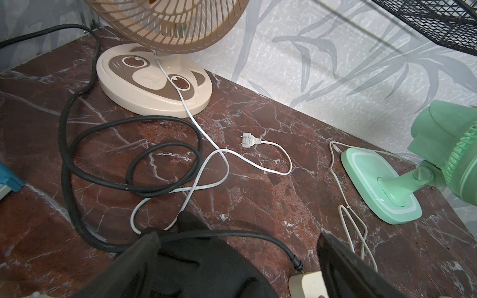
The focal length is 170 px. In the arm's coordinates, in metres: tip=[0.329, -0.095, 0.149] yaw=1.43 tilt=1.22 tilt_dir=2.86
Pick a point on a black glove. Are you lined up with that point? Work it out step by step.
Black glove: at (202, 268)
Where the gripper would land if it went straight down: (195, 273)
Offset right in the picture ≈ 0.007 m
Offset up in the picture ≈ 0.005 m
Picture right, in the arm's axes = (cos(yaw), sin(yaw)) = (cos(1.43), sin(1.43)) = (0.140, 0.990)
Picture up, in the arm's axes = (-sin(yaw), cos(yaw)) = (-0.990, 0.140)
Move = offset right × picture right + offset up × picture up = 0.007 × (0.140, 0.990) + 0.005 × (-0.990, 0.140) = (-0.004, 0.008) m
Goal = tip + move = (0.329, -0.095) + (-0.004, 0.008) = (0.325, -0.087) m
Length of the move = √((-0.004)² + 0.008²) = 0.009 m
Lined up (within 0.02 m)? 0.009 < 0.02, so yes
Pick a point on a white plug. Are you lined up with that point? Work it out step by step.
White plug: at (249, 140)
Where the gripper would land if it went straight down: (195, 273)
Offset right in the picture ≈ 0.070 m
Offset up in the picture ≈ 0.209 m
Picture right, in the arm's axes = (cos(yaw), sin(yaw)) = (cos(1.43), sin(1.43)) = (0.140, 0.990)
Picture up, in the arm's axes = (-sin(yaw), cos(yaw)) = (-0.990, 0.140)
Move = offset right × picture right + offset up × picture up = 0.070 × (0.140, 0.990) + 0.209 × (-0.990, 0.140) = (-0.197, 0.099) m
Goal = tip + move = (0.329, -0.095) + (-0.197, 0.099) = (0.132, 0.004) m
Length of the move = √((-0.197)² + 0.099²) = 0.220 m
Lined up (within 0.02 m)? 0.220 ≥ 0.02, so no
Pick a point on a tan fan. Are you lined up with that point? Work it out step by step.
Tan fan: at (171, 27)
Where the gripper would land if it went straight down: (195, 273)
Offset right in the picture ≈ -0.100 m
Offset up in the picture ≈ 0.247 m
Picture right, in the arm's axes = (cos(yaw), sin(yaw)) = (cos(1.43), sin(1.43)) = (0.140, 0.990)
Picture up, in the arm's axes = (-sin(yaw), cos(yaw)) = (-0.990, 0.140)
Move = offset right × picture right + offset up × picture up = -0.100 × (0.140, 0.990) + 0.247 × (-0.990, 0.140) = (-0.259, -0.064) m
Goal = tip + move = (0.329, -0.095) + (-0.259, -0.064) = (0.070, -0.159) m
Length of the move = √((-0.259)² + (-0.064)²) = 0.267 m
Lined up (within 0.02 m)? 0.267 ≥ 0.02, so no
